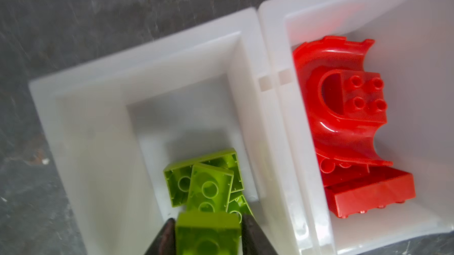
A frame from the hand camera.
Q1. Tell me the sideways offset of the blurred green lego seen at column 207, row 250 relative to the end effector. Answer in a sentence.
A1. In the left-right direction, the blurred green lego seen at column 207, row 250 is displaced from the claw by 0.1 centimetres left.

